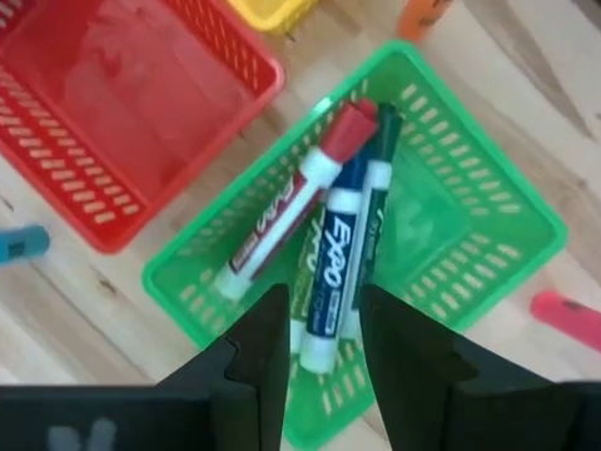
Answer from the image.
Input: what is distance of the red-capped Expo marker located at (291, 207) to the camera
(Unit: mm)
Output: Close to 188 millimeters.
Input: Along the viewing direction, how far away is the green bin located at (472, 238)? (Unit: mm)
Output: Around 218 millimeters.
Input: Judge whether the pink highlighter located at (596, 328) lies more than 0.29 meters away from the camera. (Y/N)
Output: N
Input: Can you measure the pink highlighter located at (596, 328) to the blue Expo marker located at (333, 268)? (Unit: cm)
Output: Approximately 12.1 centimeters.
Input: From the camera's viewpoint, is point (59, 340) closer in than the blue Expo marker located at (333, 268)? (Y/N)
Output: N
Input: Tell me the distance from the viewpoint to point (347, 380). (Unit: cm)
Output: Around 19.2 centimeters.
